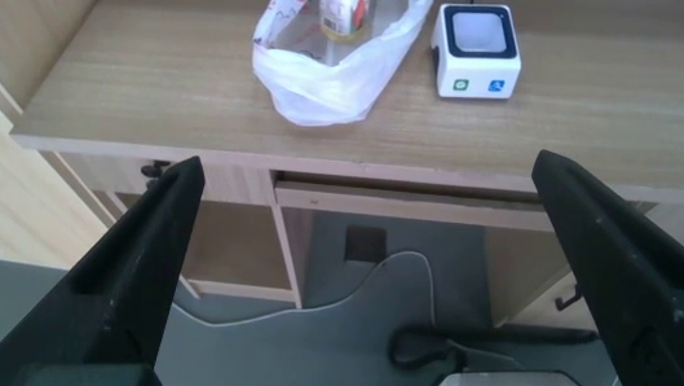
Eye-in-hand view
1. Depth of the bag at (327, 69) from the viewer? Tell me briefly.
Looks like 46.5 centimetres.
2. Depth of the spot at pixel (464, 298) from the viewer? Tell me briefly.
Looks like 116.9 centimetres.
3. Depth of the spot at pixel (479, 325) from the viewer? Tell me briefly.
Looks like 113.2 centimetres.
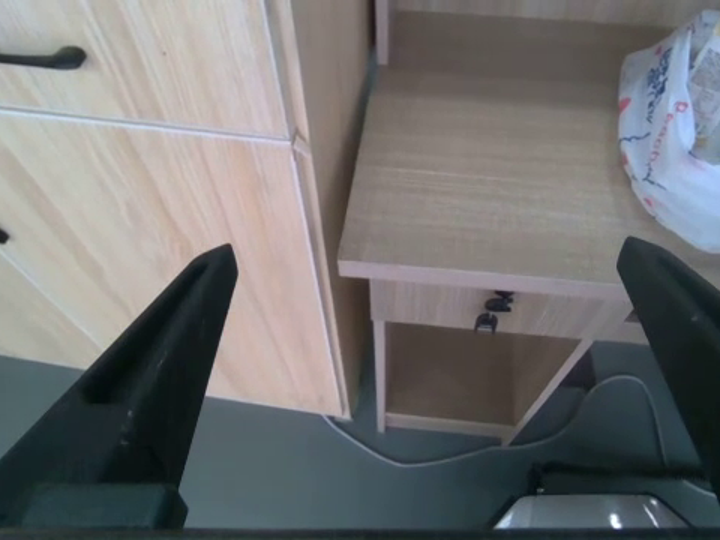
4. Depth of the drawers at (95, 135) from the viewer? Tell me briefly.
Looks like 47.3 centimetres.
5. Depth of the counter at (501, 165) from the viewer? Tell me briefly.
Looks like 57.2 centimetres.
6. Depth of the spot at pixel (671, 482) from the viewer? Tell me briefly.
Looks like 103.4 centimetres.
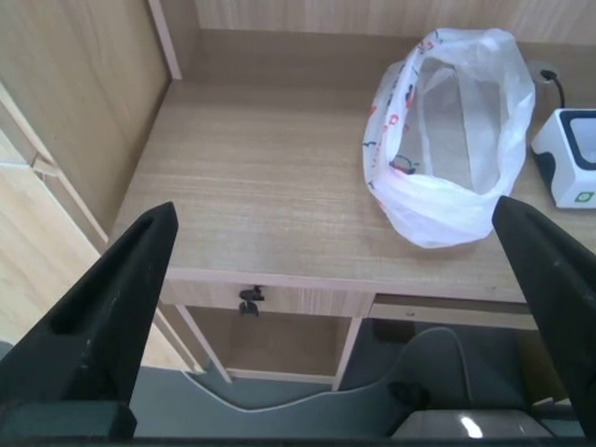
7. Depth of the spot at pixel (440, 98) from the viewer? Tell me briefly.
Looks like 62.3 centimetres.
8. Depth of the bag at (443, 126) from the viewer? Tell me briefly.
Looks like 59.2 centimetres.
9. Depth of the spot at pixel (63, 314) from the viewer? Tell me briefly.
Looks like 8.5 centimetres.
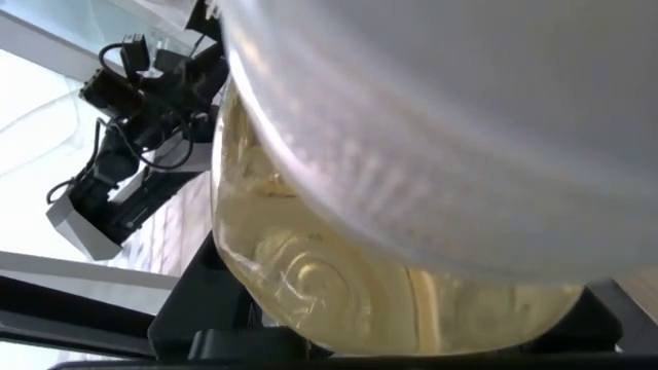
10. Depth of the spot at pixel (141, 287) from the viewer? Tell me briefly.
Looks like 180.9 centimetres.
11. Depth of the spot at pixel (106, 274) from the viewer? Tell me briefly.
Looks like 174.4 centimetres.
